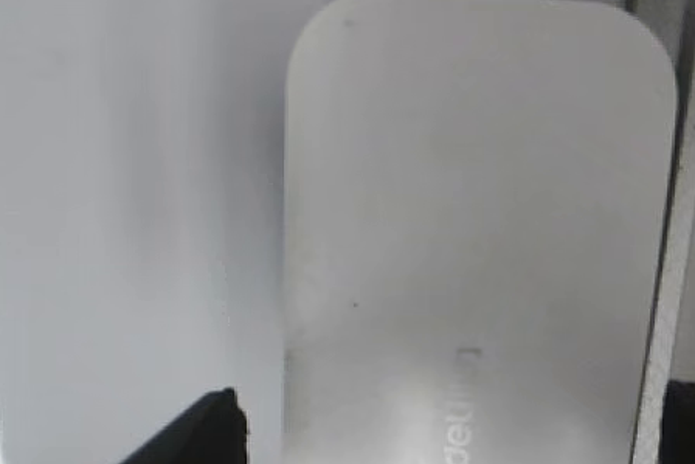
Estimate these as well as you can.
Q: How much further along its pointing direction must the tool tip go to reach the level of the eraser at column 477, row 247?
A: Approx. 0.6 inches.
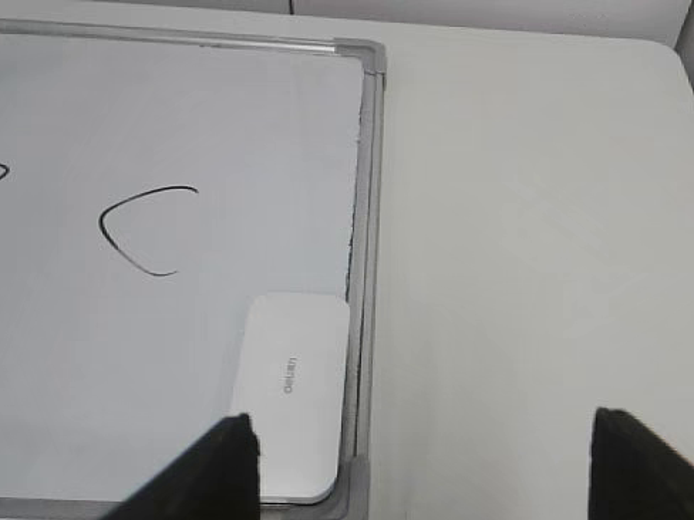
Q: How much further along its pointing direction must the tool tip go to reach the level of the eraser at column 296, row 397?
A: Approx. 9.4 inches.
